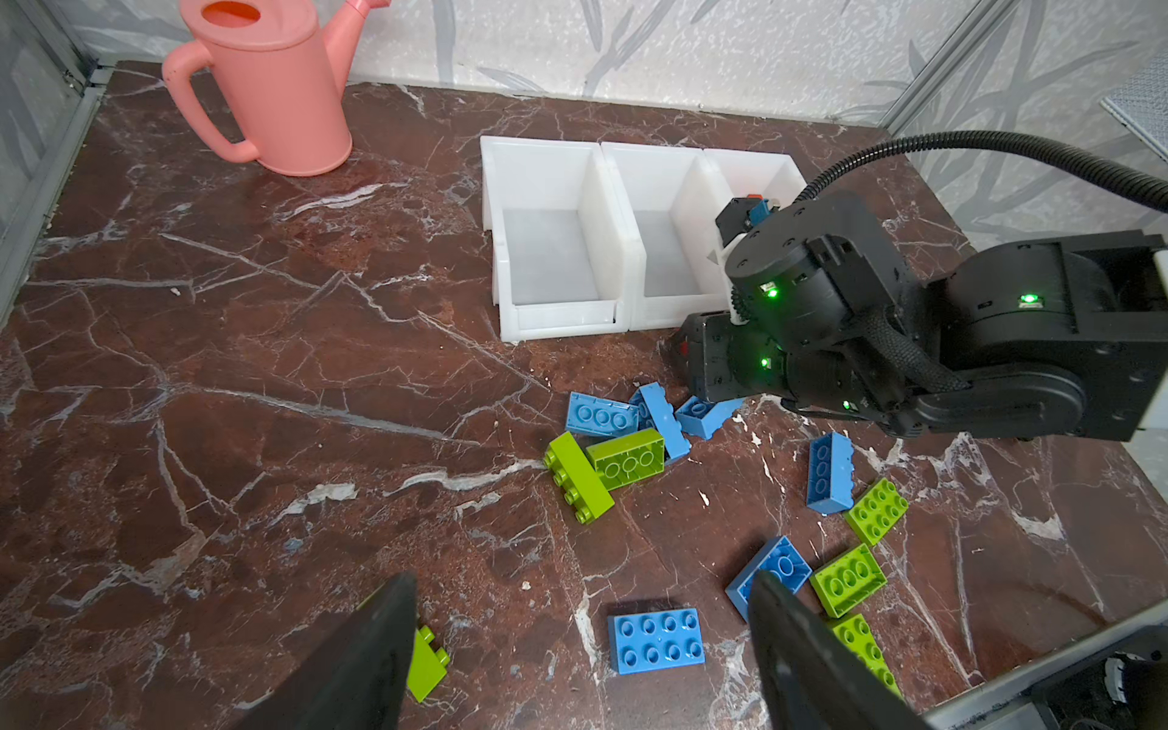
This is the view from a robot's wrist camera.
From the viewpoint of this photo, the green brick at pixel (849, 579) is 348 mm away.
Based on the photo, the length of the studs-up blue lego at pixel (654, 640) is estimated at 67 mm.
